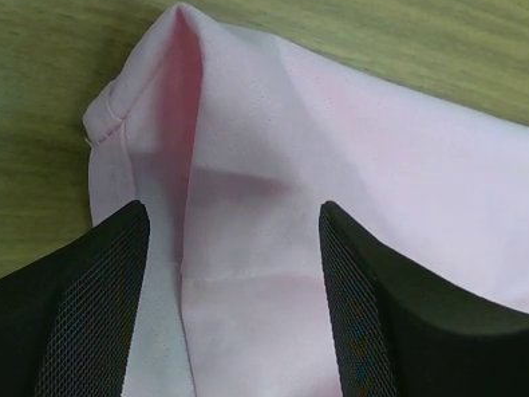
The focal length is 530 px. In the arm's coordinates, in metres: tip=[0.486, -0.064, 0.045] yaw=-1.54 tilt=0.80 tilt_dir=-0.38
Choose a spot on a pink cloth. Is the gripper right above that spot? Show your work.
Pink cloth: at (232, 128)
Going straight down, the gripper lands at: (205, 185)
Offset right in the picture ~ 0.008 m
Offset up in the picture ~ 0.019 m
Picture right, in the arm's axes = (cos(yaw), sin(yaw)) = (cos(-1.54), sin(-1.54)) = (0.031, -1.000)
Picture up, in the arm's axes = (-sin(yaw), cos(yaw)) = (1.000, 0.031)
Move = offset right * picture right + offset up * picture up = 0.008 * (0.031, -1.000) + 0.019 * (1.000, 0.031) = (0.019, -0.007) m
Target = tip + move = (0.486, -0.064) + (0.019, -0.007) = (0.505, -0.071) m
Length of the move = sqrt(0.019**2 + (-0.007)**2) = 0.02025 m
Lined up (within 0.02 m)? 0.02025 >= 0.02, so no
